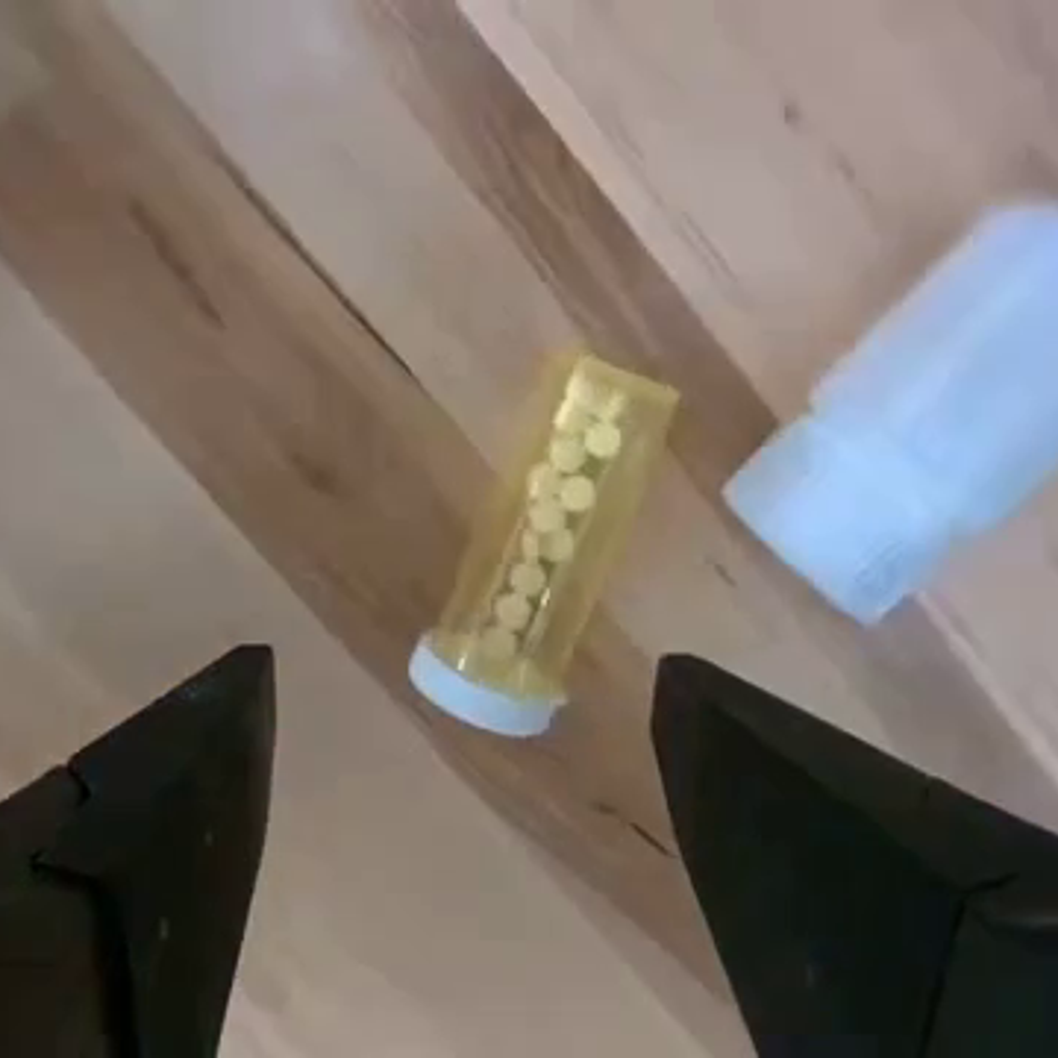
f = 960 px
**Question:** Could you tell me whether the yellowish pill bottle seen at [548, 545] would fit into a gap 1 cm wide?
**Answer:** no

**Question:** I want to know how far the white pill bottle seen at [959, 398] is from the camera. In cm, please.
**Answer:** 14.7 cm

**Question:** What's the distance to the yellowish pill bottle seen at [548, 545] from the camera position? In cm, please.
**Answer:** 18.1 cm

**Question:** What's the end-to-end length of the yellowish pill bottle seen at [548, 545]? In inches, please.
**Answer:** 2.8 in

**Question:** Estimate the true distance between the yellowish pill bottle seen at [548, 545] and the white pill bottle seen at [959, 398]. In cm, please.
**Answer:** 7.2 cm

